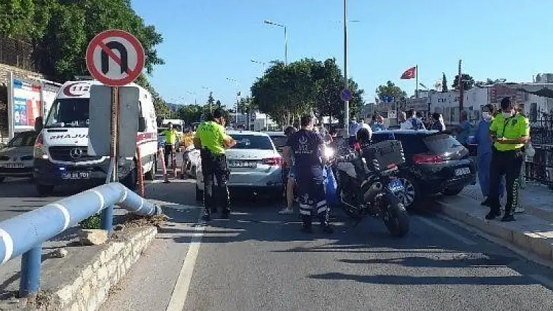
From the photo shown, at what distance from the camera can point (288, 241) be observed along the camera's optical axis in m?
8.93

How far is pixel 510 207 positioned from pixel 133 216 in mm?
5547

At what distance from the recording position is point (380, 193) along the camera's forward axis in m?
9.26

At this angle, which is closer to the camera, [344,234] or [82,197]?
[82,197]

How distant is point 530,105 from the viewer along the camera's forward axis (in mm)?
43111

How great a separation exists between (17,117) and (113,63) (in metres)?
17.3

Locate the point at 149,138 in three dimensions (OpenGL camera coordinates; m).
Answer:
(-3.32, 0.44, -16.95)

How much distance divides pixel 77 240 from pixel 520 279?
14.9 feet

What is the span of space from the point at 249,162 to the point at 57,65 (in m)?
30.1

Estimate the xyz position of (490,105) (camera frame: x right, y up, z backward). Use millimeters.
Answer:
(4217, 995, -12404)

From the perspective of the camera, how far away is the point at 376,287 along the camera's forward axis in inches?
248

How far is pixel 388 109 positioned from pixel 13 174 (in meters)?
56.0

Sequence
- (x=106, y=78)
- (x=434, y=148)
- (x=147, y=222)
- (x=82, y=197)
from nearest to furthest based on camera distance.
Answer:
(x=82, y=197)
(x=106, y=78)
(x=147, y=222)
(x=434, y=148)

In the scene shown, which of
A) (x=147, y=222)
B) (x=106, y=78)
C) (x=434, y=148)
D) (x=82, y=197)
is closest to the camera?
(x=82, y=197)

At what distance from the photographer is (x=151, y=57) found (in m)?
47.3

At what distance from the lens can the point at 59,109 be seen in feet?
48.6

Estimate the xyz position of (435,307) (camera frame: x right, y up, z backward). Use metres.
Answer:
(1.41, -1.35, -5.60)

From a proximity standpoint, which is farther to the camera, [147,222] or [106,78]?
[147,222]

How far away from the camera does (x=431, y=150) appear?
11.7 metres

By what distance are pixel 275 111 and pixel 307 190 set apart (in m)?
53.8

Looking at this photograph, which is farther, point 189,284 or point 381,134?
point 381,134

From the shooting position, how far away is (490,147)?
11808 mm

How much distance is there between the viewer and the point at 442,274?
267 inches
